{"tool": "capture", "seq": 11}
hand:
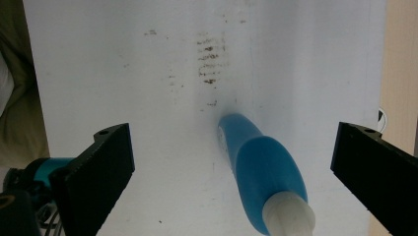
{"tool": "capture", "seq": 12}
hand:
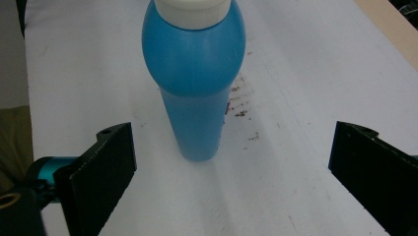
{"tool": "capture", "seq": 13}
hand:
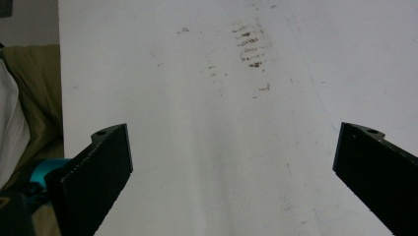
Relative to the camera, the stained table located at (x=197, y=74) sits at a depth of 26.3 cm.
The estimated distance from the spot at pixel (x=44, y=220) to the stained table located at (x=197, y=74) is 32.1 cm.
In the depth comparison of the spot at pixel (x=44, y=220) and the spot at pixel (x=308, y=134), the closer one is the spot at pixel (x=308, y=134).
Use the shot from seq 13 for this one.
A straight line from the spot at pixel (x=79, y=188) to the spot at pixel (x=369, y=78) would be 31.6 cm long.
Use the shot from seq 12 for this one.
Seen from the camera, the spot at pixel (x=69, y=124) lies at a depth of 25.1 cm.
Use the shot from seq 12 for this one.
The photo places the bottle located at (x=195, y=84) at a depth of 10.0 cm.
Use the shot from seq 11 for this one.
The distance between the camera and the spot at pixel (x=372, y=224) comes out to 38.8 cm.
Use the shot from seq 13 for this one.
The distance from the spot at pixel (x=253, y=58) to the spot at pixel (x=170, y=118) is 12.8 cm.
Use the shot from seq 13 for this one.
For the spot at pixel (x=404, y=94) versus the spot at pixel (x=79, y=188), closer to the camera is the spot at pixel (x=79, y=188).
